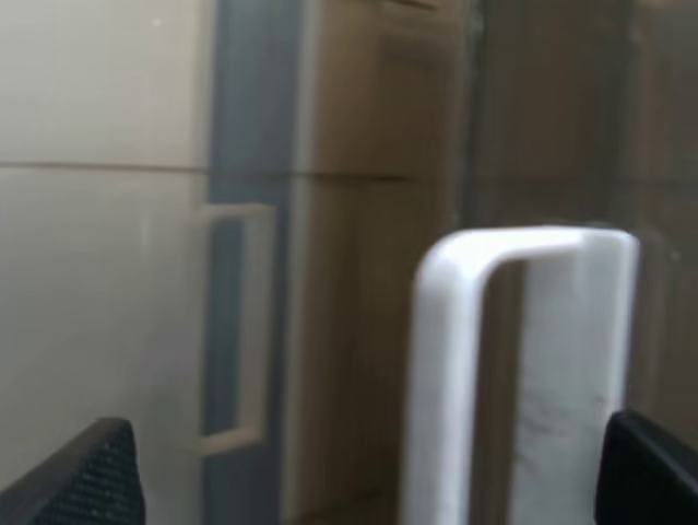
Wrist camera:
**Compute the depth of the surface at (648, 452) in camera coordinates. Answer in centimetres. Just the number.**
9.9

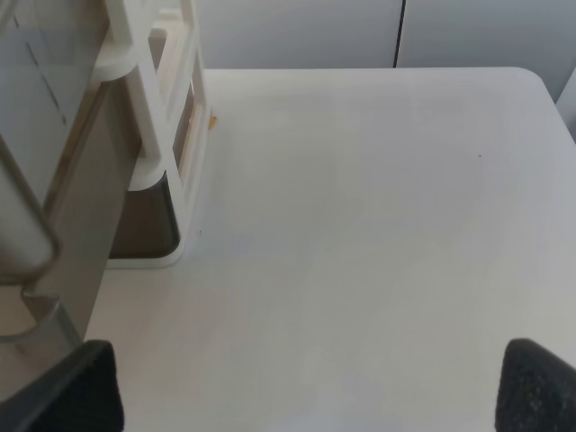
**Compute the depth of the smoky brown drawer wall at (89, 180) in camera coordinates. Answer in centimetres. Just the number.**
30.2

